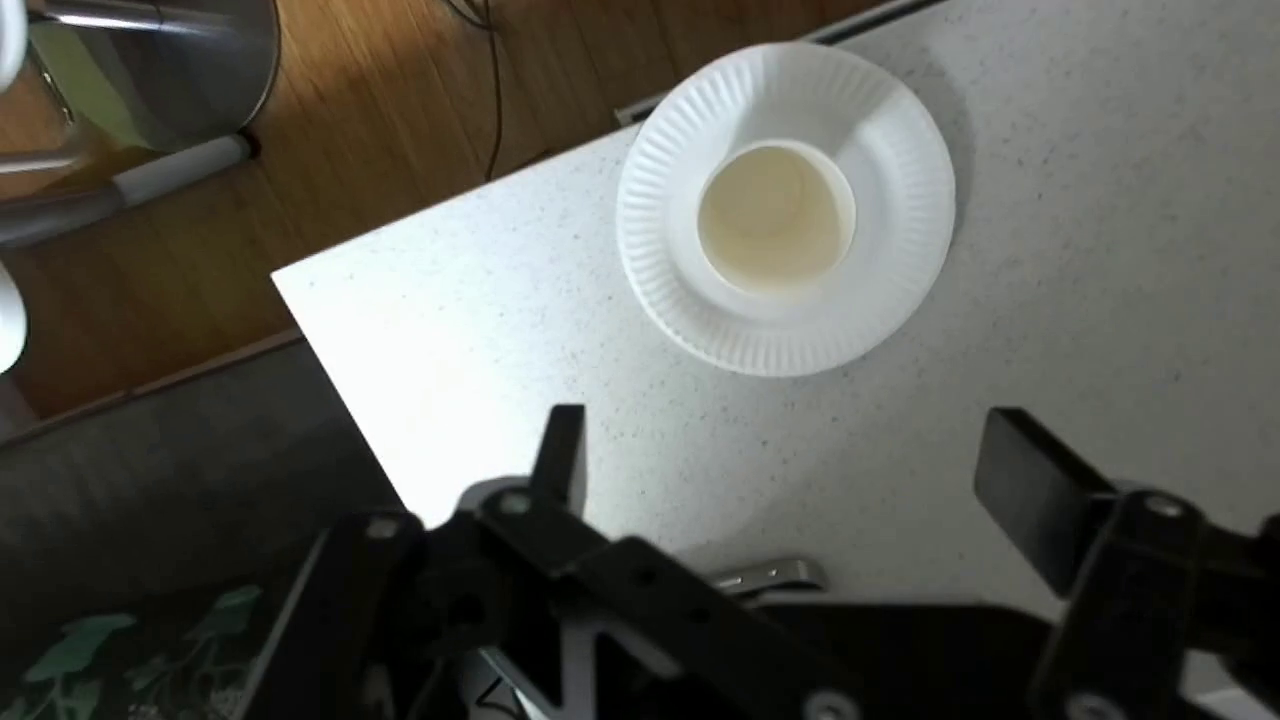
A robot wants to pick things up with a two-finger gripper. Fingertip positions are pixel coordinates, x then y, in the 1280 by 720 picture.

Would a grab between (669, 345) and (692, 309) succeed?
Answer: Yes

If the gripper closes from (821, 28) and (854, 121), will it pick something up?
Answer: No

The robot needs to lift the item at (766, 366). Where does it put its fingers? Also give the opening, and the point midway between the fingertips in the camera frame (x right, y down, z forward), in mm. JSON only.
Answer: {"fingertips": [[876, 163], [950, 121]], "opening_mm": 52, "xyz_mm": [175, -145, 482]}

